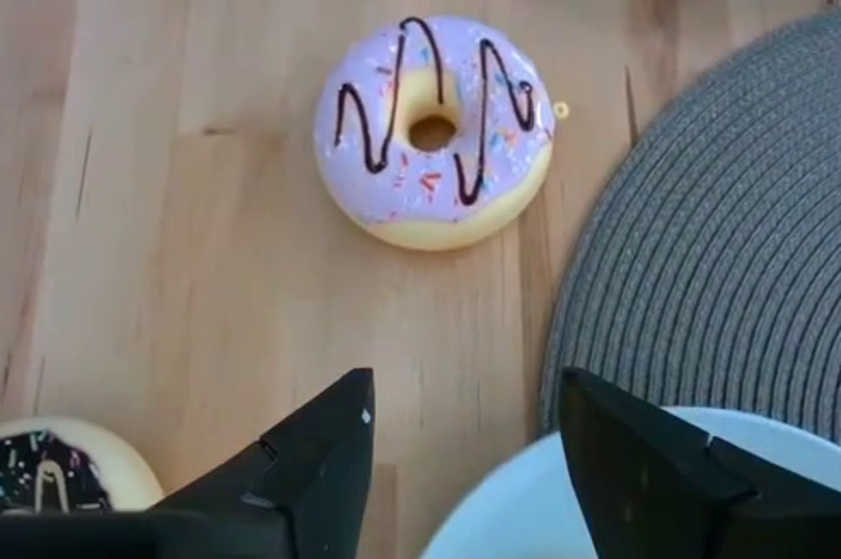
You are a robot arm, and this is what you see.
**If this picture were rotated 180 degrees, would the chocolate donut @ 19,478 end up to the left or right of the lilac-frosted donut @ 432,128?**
right

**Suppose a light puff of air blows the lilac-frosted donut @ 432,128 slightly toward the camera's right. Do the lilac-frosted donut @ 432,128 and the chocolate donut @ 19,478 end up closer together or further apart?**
further apart

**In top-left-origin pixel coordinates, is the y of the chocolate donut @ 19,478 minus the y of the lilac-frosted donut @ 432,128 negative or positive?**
positive

